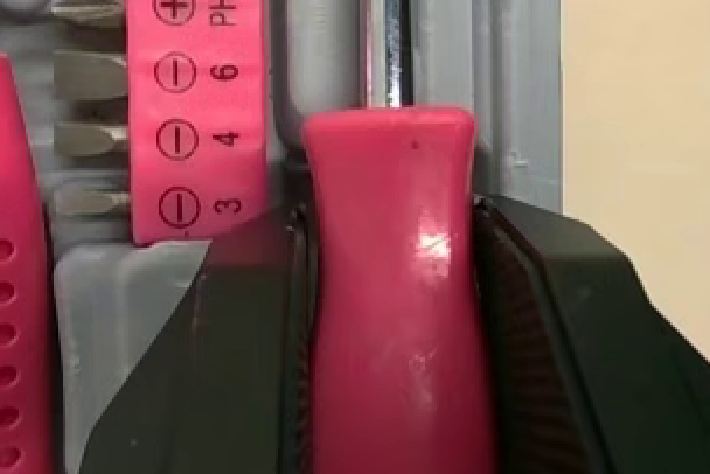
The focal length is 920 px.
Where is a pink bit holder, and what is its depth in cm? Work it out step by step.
Location: (192, 33)
Edges: (124, 38), (266, 37)
Size in the image = √((266 − 124)² + (38 − 37)²) = 142 px
True size ≈ 1.7 cm
Depth = focal length × true size ÷ size in the image = 920 × 1.7 ÷ 142 = 11.0 cm
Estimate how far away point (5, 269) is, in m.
0.108
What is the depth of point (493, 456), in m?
0.086
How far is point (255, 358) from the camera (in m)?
0.068
